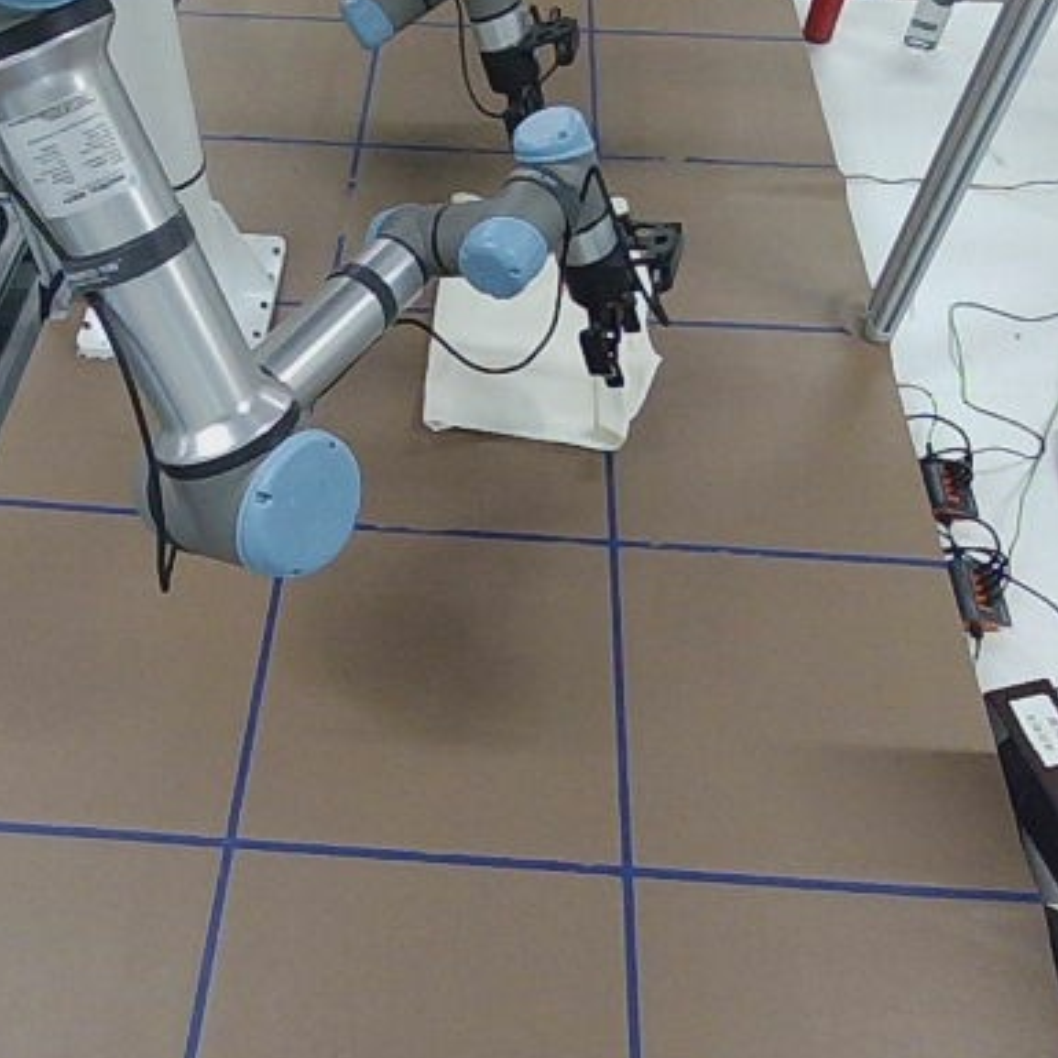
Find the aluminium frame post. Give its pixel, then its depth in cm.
(979, 141), 116.7 cm
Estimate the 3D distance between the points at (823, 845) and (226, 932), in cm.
59.9
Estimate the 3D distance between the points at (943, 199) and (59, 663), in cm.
119.0
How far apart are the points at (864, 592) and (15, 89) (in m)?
1.019
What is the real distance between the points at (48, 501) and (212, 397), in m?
0.630
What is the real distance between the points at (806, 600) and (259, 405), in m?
0.744
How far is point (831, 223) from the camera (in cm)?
160.6
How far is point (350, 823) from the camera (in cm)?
103.5
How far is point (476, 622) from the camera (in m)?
1.175
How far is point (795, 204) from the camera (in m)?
1.628
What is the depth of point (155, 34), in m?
1.119
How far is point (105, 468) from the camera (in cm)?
130.5
